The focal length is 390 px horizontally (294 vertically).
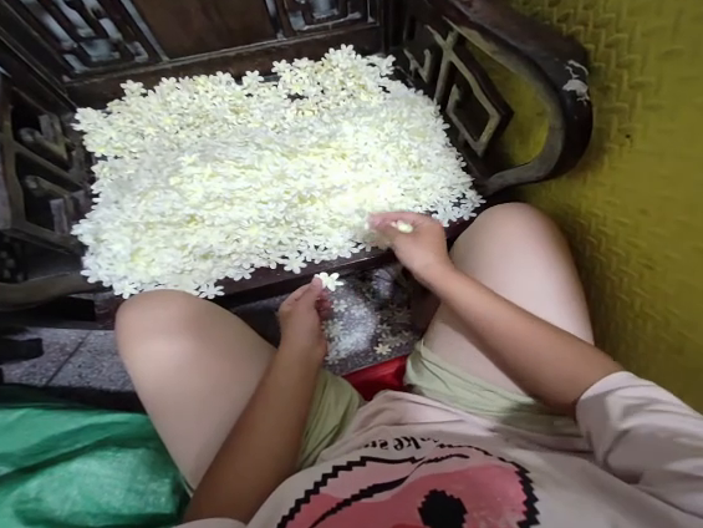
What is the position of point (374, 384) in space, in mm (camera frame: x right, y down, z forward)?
(31, 217, 542)

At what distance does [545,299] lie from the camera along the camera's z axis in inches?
15.87

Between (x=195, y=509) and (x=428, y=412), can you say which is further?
(x=428, y=412)

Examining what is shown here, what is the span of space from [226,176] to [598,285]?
46.8cm

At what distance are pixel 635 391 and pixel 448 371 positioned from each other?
172 millimetres

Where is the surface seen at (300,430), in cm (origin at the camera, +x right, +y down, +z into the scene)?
(-4.8, 20.8, 38.1)

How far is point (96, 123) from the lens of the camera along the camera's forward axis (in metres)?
0.636

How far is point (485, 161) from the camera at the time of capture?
54.8 cm

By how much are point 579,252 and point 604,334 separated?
14.1 centimetres

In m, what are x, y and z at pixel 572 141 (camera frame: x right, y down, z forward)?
(0.208, -0.153, 0.358)

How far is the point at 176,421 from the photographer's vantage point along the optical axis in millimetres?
388

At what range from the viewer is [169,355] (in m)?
0.411

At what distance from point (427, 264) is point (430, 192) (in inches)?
9.01

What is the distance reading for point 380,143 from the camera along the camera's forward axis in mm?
528

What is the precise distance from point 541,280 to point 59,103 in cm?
76.9

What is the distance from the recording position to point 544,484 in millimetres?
229

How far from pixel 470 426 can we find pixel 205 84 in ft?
2.442

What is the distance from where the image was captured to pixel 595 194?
0.406 m

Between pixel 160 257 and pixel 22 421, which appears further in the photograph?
pixel 22 421

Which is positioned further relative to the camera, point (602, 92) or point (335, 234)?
point (335, 234)

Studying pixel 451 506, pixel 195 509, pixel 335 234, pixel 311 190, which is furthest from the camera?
pixel 335 234

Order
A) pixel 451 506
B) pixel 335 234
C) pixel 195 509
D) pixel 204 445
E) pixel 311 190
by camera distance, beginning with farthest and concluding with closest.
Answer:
pixel 335 234, pixel 311 190, pixel 204 445, pixel 195 509, pixel 451 506

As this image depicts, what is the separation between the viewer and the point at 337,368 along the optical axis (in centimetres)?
84.0
